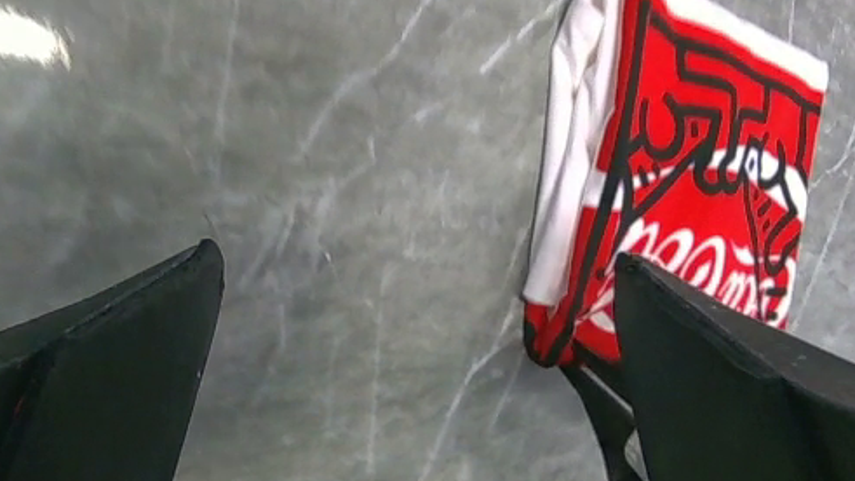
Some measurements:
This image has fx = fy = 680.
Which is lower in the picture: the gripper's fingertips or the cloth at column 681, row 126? The gripper's fingertips
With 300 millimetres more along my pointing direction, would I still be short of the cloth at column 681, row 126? No
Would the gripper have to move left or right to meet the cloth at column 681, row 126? Right
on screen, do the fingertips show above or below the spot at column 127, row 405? Above
